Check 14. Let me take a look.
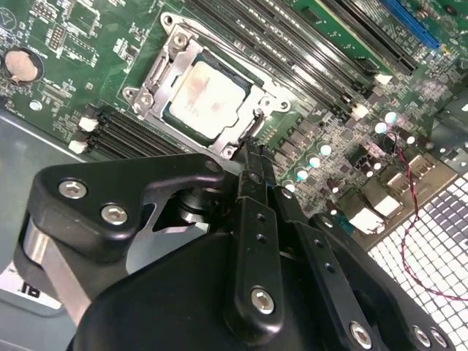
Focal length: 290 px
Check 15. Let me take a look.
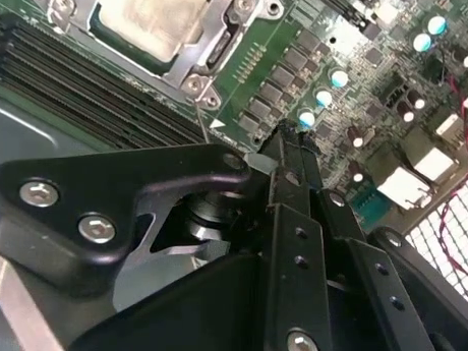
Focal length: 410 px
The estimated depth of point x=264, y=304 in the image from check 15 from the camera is 6.9 centimetres.
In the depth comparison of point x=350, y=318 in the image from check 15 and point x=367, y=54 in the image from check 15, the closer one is point x=350, y=318 in the image from check 15.
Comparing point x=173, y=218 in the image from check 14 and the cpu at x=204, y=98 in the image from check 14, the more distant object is the cpu at x=204, y=98 in the image from check 14.
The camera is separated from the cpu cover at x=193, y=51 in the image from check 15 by 19.4 centimetres.
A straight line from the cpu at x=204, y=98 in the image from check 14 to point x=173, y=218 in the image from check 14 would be 11.2 centimetres long.
